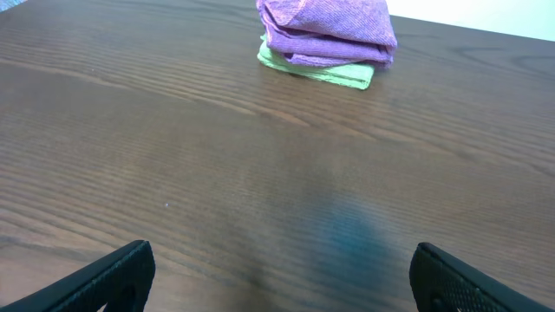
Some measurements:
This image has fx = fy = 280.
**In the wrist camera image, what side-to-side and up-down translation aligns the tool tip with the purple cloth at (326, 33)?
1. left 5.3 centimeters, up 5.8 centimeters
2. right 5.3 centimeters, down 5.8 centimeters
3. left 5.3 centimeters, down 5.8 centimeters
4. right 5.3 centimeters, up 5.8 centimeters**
4

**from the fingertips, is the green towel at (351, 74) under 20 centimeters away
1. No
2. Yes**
1

